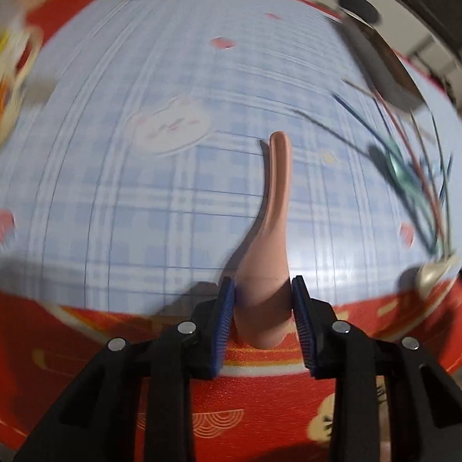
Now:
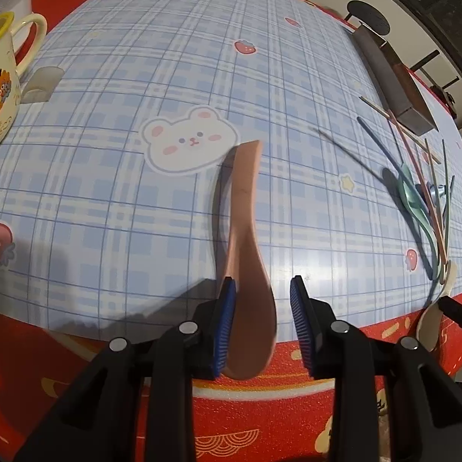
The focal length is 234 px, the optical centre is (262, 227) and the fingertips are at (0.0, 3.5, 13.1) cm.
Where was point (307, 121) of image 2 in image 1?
[286, 103]
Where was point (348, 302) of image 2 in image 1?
[335, 274]
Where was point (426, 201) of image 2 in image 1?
[419, 177]
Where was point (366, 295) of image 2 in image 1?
[356, 269]
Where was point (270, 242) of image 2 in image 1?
[246, 213]
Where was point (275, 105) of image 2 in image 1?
[253, 91]
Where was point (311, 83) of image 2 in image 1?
[291, 70]
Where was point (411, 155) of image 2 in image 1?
[400, 133]
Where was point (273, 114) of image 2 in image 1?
[251, 99]
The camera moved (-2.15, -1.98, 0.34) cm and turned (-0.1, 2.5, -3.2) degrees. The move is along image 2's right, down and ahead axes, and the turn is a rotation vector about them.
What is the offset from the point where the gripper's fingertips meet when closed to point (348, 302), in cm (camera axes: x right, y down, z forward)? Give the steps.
In image 1: (335, 274)
Lens distortion: too large to triangulate
Depth by eye ~ 16.8 cm
Right of the camera ~ 6.7 cm
Down from the camera ~ 5.8 cm
Offset = (right, down, depth) - fingertips = (6.7, 5.8, 16.8) - (0.0, 3.5, 13.1) = (6.7, 2.3, 3.7) cm
Between the fingers? no
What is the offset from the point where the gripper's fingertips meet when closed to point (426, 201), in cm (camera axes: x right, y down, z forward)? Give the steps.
In image 1: (419, 177)
Lens distortion: too large to triangulate
Depth by eye ~ 25.5 cm
Right of the camera ~ 21.9 cm
Down from the camera ~ -3.5 cm
Offset = (right, down, depth) - fingertips = (21.9, -3.5, 25.5) - (0.0, 3.5, 13.1) = (21.9, -7.0, 12.4) cm
Between the fingers? no
